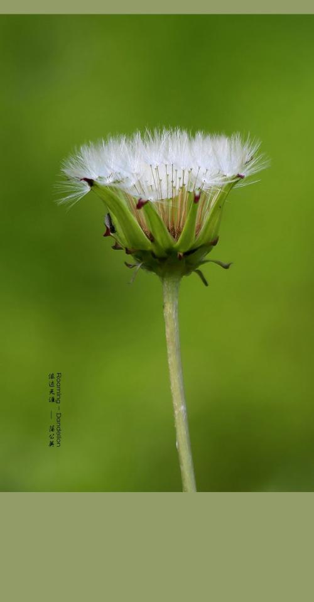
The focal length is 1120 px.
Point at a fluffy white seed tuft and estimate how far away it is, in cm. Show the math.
Pixel: (162, 164)
Endpoints: (63, 170), (262, 157)
Apparent size = √((262 - 63)² + (170 - 157)²) = 199 px
Real size ≈ 3.3 cm
Distance from the camera = focal length × real size / apparent size = 1120 × 3.3 / 199 = 18.6 cm
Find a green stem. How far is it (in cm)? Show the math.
Pixel: (177, 381)
Endpoints: (167, 275), (188, 492)
Apparent size = √((188 - 167)² + (492 - 275)²) = 218 px
Real size ≈ 3.4 cm
Distance from the camera = focal length × real size / apparent size = 1120 × 3.4 / 218 = 17.5 cm
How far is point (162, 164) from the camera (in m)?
0.18
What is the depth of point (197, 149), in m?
0.18
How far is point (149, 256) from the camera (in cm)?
18.0
